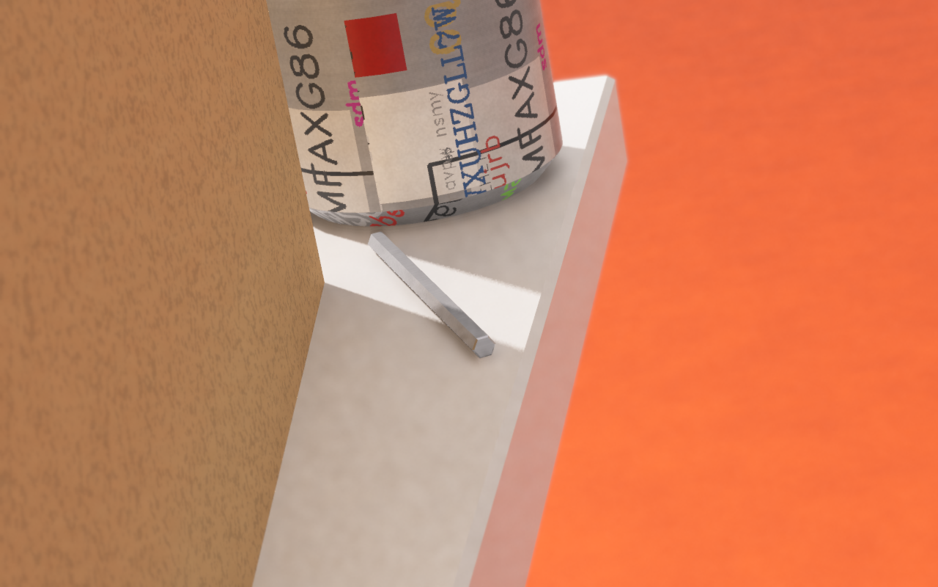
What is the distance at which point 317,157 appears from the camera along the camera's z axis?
0.545 metres

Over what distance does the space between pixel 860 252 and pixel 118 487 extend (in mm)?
1970

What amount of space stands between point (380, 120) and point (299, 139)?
1.02 inches

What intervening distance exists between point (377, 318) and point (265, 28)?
0.070 meters

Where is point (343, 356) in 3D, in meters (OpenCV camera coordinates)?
(-0.027, 0.014, 0.471)

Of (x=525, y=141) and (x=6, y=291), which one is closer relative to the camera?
(x=6, y=291)

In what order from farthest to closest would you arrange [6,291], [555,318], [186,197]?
[555,318]
[186,197]
[6,291]

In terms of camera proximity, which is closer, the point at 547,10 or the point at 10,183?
the point at 10,183

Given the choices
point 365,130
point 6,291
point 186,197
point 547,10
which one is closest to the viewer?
point 6,291

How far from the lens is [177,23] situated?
0.387 metres

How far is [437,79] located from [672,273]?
5.683 ft

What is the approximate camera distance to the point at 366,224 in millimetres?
552

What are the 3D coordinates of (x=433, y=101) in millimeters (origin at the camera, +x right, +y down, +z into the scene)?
(-9, -47, 531)

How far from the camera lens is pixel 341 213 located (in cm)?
54.8

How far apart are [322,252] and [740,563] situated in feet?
3.788

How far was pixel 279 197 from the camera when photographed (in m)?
0.470

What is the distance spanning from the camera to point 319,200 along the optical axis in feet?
1.806

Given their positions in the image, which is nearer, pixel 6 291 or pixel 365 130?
pixel 6 291

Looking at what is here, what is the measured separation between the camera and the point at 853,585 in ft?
5.204

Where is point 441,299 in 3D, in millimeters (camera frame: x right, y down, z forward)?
(-6, 1, 480)

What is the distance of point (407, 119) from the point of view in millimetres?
532

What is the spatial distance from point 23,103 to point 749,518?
147.6 centimetres

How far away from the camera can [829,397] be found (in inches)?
74.72
